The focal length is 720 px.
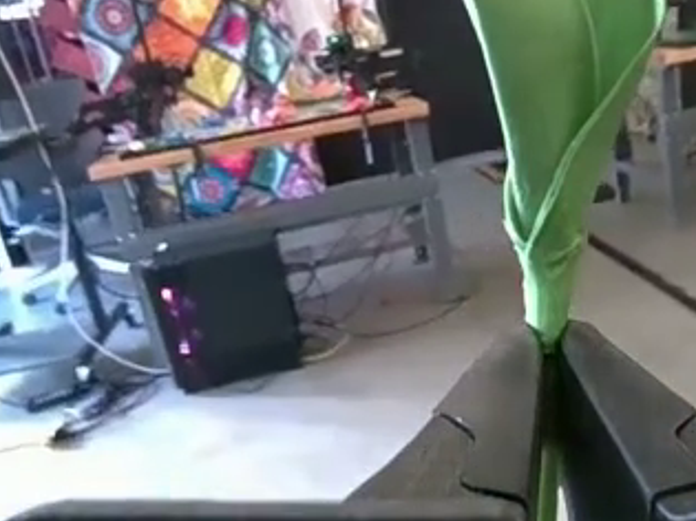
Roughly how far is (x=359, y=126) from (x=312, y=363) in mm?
912

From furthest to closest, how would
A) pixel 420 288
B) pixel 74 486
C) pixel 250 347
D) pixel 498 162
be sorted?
pixel 498 162 > pixel 420 288 > pixel 250 347 > pixel 74 486

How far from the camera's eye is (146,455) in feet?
8.13

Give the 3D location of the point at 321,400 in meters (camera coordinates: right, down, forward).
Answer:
(-0.079, 0.478, 2.527)

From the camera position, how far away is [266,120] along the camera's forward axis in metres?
2.91

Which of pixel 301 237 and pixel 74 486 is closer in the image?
pixel 74 486

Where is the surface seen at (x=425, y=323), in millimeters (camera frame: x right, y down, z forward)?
(320, 254, 2914)

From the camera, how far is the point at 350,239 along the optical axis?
10.402 feet

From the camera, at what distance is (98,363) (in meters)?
3.21

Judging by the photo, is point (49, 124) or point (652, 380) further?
point (49, 124)

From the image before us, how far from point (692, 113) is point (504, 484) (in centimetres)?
368.4

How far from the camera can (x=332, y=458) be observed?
2196 mm

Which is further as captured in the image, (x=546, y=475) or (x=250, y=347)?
(x=250, y=347)

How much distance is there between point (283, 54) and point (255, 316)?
149.5 cm

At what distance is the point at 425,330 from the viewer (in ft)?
9.35

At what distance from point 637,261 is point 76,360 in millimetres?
2395

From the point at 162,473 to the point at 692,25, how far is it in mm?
3023

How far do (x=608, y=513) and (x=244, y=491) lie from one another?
2.21 metres

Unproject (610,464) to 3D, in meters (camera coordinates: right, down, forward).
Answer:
(0.026, 0.020, 0.067)

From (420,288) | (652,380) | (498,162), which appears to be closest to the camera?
(652,380)

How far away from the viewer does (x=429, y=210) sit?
3.08 metres

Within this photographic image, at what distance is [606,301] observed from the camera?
273.2cm

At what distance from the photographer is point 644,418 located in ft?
0.23
